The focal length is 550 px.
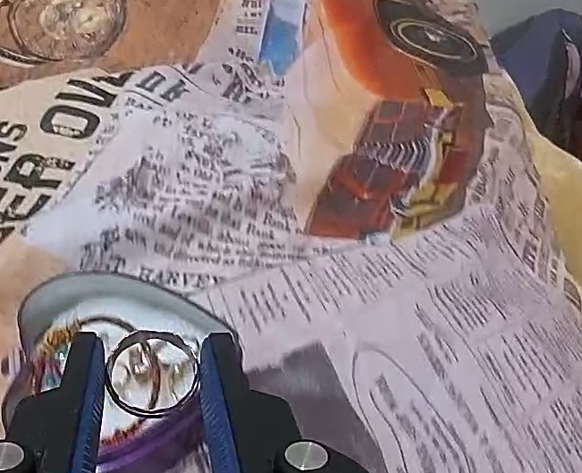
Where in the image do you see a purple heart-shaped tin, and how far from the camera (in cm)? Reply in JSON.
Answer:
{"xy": [151, 446], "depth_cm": 19.3}

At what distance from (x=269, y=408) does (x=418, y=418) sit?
0.516 feet

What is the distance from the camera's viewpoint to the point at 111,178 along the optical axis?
30.8cm

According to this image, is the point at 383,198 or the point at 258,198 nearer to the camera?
the point at 258,198

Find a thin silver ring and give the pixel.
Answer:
[151, 374]

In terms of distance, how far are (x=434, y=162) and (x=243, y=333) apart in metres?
0.218

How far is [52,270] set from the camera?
0.878 ft

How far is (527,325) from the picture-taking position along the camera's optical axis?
28.4cm

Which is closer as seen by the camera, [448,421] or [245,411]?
[245,411]

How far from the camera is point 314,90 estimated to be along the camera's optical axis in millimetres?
526

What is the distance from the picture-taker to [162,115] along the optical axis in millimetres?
358

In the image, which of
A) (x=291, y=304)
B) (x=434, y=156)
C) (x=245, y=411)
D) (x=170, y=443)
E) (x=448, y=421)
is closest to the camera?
(x=245, y=411)

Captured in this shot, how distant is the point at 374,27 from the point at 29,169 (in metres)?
0.445

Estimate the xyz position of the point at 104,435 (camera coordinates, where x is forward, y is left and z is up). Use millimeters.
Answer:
(190, 67, -76)

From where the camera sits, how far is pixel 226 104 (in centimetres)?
43.4

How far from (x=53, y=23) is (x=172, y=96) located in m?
0.245

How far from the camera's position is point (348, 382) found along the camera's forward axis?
9.67 inches

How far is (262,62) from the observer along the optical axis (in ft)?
1.930

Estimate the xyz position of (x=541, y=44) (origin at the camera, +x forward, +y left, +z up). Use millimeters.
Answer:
(1232, -656, 456)
